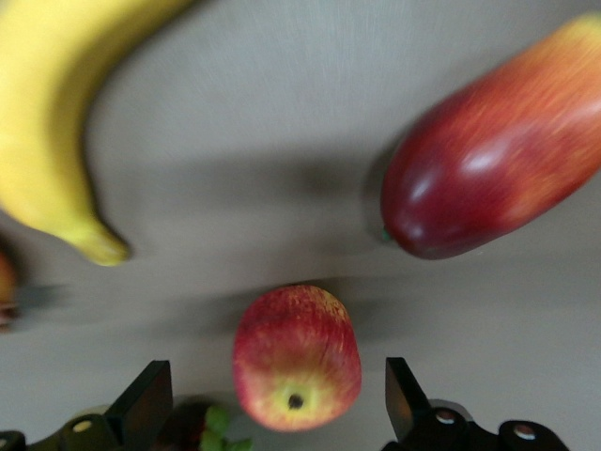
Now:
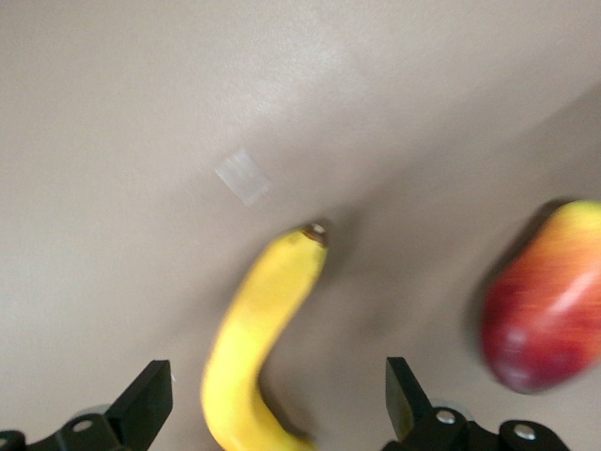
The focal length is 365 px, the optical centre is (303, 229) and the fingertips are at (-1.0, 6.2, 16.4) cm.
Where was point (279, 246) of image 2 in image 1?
out of view
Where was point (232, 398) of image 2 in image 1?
[7, 93]
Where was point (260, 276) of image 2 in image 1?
out of view
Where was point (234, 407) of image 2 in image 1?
[6, 105]
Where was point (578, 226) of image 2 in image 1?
[572, 40]
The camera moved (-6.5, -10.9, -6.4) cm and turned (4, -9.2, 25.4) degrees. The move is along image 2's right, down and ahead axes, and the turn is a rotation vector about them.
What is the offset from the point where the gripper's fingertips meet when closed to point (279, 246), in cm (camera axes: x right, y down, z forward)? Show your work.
In image 1: out of view, so can't triangulate
Depth ≈ 22.5 cm
Right of the camera = (x − centre x) × depth ÷ focal length = (279 − 303) × 22.5 ÷ 365 = -1.5 cm
Down from the camera = (y − centre y) × depth ÷ focal length = (246 − 229) × 22.5 ÷ 365 = 1.0 cm
From the fingertips = (right, down, depth) − fingertips = (-1.5, 1.0, 22.5) − (-1.0, 6.2, 16.4) = (-0.5, -5.2, 6.1) cm
Between the fingers? no
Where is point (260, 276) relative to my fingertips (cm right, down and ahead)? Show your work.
In image 1: out of view, so can't triangulate
Depth ≈ 22.3 cm
Right of the camera = (x − centre x) × depth ÷ focal length = (260 − 303) × 22.3 ÷ 365 = -2.6 cm
Down from the camera = (y − centre y) × depth ÷ focal length = (276 − 229) × 22.3 ÷ 365 = 2.9 cm
From the fingertips = (right, down, depth) − fingertips = (-2.6, 2.9, 22.3) − (-1.0, 6.2, 16.4) = (-1.6, -3.3, 5.9) cm
Between the fingers? no
